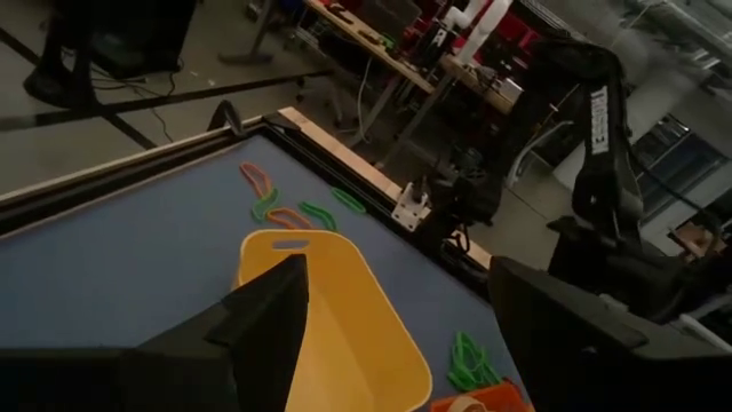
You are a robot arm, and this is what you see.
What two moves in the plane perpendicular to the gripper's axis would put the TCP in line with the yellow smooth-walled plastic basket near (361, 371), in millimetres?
It's 18 mm left and 253 mm down in the gripper's frame.
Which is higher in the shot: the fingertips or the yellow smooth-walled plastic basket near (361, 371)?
In the shot, the fingertips appear higher than the yellow smooth-walled plastic basket near (361, 371).
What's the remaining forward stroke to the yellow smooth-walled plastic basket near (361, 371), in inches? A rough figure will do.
Roughly 9 in ahead of the tips.
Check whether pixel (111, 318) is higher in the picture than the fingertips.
No.
